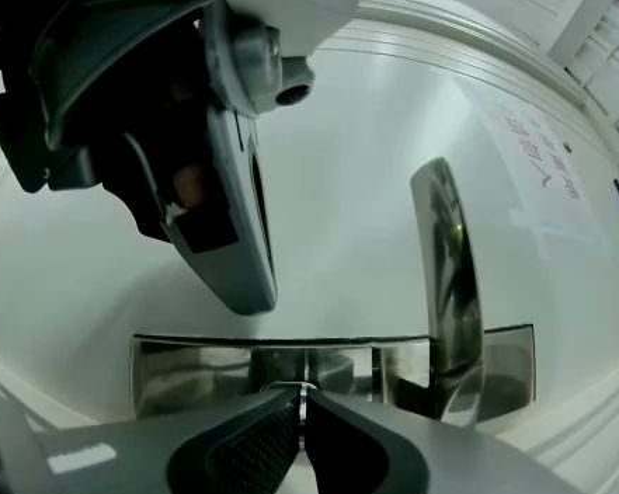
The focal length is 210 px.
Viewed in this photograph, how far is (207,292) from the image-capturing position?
0.473ft

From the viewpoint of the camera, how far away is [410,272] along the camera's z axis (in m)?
0.15

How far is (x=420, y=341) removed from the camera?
4.91 inches

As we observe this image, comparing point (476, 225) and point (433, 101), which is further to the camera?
point (433, 101)

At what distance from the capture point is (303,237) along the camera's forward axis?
0.525 ft

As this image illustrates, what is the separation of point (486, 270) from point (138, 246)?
30.1 cm

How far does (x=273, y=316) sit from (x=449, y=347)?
0.11 m

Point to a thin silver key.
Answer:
(303, 402)

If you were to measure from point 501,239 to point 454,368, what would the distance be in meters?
0.16

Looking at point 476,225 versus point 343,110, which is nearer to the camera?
point 476,225

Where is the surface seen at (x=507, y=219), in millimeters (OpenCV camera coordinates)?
(193, -35, 166)

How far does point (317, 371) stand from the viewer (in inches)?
4.67

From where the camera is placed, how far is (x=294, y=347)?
0.13 m

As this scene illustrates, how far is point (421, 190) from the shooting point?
10.1 cm

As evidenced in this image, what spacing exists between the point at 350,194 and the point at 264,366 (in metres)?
0.15

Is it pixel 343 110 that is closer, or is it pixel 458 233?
pixel 458 233

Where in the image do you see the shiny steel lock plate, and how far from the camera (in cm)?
(197, 371), 11.9 cm

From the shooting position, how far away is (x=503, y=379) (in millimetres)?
106

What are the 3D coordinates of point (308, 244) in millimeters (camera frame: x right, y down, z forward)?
(-1, -2, 157)
